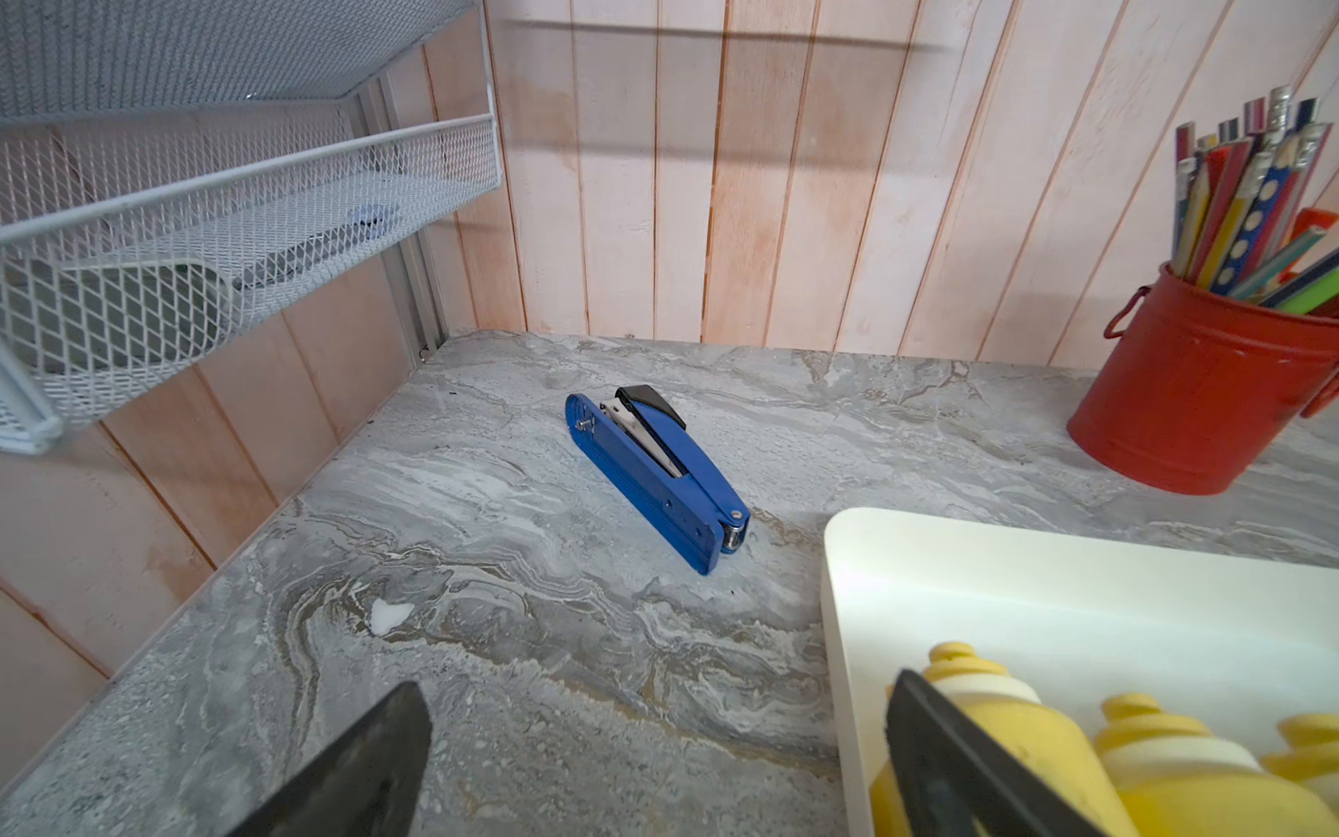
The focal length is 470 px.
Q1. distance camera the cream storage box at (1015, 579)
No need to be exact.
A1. 23 cm

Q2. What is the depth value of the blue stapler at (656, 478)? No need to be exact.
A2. 26 cm

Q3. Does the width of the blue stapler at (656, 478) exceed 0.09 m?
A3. no

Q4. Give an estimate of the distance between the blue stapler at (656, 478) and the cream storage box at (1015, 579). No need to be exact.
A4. 19 cm

